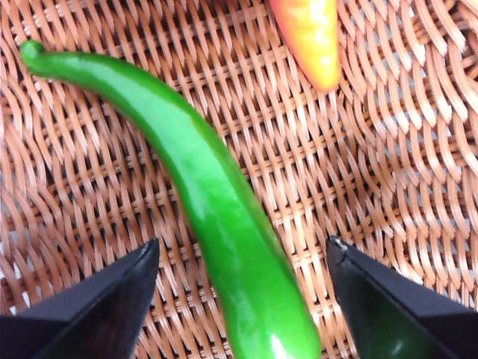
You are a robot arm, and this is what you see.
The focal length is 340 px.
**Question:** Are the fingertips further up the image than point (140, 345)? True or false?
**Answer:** True.

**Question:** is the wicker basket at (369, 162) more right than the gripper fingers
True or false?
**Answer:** True.

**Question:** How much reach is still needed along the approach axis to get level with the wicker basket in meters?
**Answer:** 0.031

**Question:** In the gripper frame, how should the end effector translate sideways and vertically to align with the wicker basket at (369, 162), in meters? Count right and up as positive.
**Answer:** [+0.056, +0.025]

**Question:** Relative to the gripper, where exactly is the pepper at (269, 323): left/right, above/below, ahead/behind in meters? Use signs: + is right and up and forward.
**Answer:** [+0.009, -0.014, -0.024]

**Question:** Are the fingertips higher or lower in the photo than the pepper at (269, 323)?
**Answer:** Higher.

